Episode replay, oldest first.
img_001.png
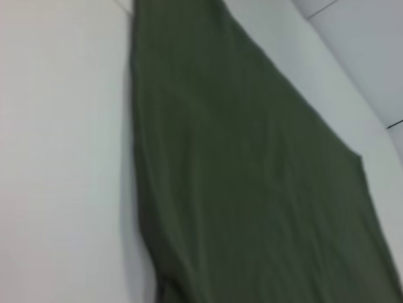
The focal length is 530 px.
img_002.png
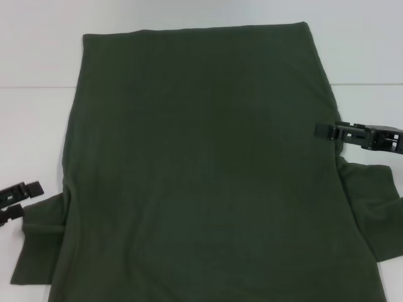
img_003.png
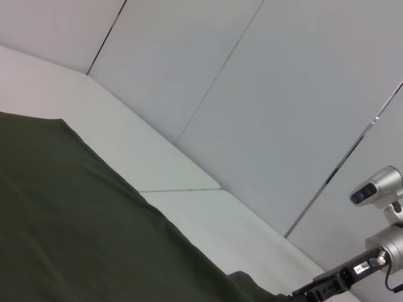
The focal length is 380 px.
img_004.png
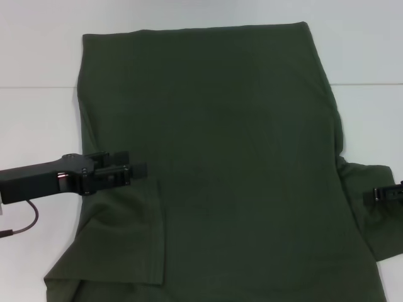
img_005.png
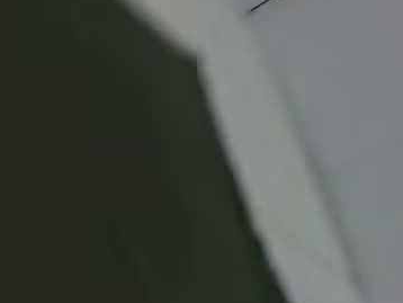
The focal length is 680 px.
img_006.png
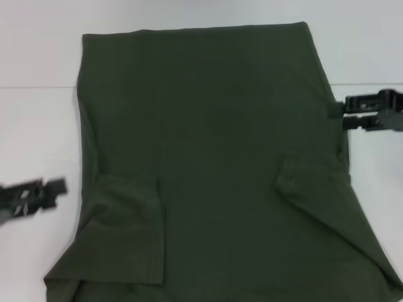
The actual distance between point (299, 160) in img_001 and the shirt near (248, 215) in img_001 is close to nineteen centimetres.
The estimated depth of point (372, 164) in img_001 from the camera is ninety-seven centimetres.
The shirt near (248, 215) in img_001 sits forty-three centimetres from the camera.
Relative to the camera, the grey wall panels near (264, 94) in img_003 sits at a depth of ninety-five centimetres.
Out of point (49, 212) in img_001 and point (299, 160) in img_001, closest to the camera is point (49, 212) in img_001.
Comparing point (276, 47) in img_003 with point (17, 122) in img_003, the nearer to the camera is point (17, 122) in img_003.
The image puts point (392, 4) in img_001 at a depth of one hundred eight centimetres.
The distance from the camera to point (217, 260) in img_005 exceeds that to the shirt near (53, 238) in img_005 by twenty-one centimetres.
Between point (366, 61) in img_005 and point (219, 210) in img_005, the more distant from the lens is point (366, 61) in img_005.
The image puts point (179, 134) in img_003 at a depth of one hundred six centimetres.
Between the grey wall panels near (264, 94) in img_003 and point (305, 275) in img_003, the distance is forty-three centimetres.
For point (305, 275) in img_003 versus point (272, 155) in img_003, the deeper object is point (272, 155) in img_003.
